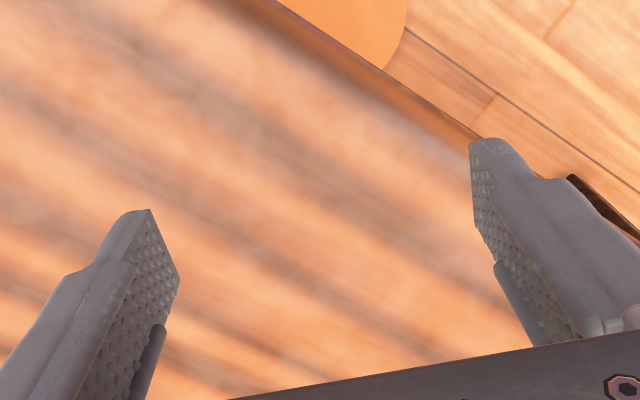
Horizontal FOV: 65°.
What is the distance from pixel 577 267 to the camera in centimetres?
8.9

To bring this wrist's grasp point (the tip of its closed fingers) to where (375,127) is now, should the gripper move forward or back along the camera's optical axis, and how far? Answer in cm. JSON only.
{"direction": "forward", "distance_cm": 9.8}

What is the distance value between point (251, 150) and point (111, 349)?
0.155 meters

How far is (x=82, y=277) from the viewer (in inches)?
4.77

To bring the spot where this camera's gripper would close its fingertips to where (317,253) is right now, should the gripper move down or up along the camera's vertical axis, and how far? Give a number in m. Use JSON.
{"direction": "down", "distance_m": 0.026}

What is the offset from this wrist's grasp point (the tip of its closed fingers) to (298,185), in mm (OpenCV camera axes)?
(-10, -12, 113)

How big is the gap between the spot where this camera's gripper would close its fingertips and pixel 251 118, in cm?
10.9

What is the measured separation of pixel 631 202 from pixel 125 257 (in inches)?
51.90

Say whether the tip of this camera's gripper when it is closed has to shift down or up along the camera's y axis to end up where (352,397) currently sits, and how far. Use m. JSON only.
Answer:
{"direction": "down", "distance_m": 0.020}

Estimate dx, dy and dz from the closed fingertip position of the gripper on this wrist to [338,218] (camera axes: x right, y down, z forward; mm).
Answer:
(12, 6, 123)

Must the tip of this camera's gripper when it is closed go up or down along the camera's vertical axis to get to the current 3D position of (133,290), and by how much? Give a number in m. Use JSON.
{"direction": "down", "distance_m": 0.019}

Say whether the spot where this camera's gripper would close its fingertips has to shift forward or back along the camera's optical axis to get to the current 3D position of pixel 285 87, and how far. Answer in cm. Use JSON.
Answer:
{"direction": "forward", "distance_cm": 8.7}

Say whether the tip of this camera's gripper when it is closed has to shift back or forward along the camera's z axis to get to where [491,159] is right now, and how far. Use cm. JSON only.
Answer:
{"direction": "back", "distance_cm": 2.2}

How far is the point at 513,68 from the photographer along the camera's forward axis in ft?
3.362

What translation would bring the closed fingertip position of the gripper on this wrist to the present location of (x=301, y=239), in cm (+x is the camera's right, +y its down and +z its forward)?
(-0.9, 1.8, 12.9)

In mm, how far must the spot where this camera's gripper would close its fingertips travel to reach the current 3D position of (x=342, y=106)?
106

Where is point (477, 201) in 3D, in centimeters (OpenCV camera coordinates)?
(4.5, 0.0, 14.2)

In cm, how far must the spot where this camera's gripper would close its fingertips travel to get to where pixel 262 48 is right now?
11.1

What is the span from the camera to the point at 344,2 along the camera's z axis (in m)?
0.945

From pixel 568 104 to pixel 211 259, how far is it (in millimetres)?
1005
